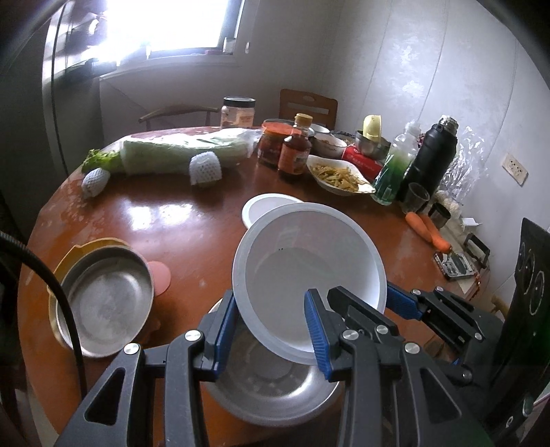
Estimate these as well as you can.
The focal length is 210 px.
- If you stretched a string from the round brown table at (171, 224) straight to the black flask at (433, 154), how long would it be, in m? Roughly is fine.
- Straight line: 0.61 m.
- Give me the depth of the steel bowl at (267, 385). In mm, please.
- It's roughly 182 mm from the lens.
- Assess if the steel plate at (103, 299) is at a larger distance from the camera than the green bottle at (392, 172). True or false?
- false
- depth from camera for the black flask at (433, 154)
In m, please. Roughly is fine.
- The depth is 0.40 m.
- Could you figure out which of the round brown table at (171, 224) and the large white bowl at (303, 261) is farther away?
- Probably the round brown table.
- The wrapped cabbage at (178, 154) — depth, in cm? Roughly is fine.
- That's 36 cm.
